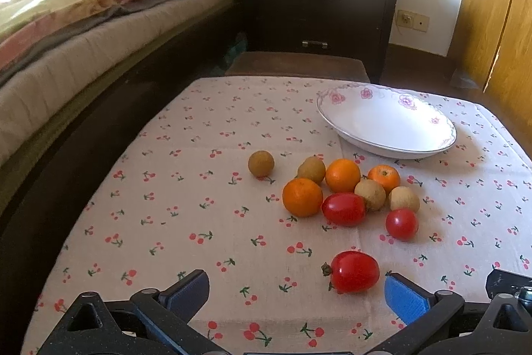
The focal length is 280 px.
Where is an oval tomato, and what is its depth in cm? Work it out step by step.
Position in the image: (342, 208)
Opposite edges: (322, 209), (365, 209)
Size in the image = 365 - 322 = 43 px
True size ≈ 3.8 cm
Depth = focal length * true size / size in the image = 280 * 3.8 / 43 = 24.7 cm
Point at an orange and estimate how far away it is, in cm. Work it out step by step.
Position in the image: (302, 195)
Opposite edges: (281, 197), (322, 197)
Size in the image = 322 - 281 = 41 px
True size ≈ 3.5 cm
Depth = focal length * true size / size in the image = 280 * 3.5 / 41 = 23.9 cm
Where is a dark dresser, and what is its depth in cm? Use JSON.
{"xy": [321, 7], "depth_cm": 81.0}
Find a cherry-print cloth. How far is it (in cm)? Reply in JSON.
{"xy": [180, 205], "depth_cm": 24.5}
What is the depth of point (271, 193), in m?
0.265
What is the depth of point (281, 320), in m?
0.183
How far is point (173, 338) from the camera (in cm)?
6.8
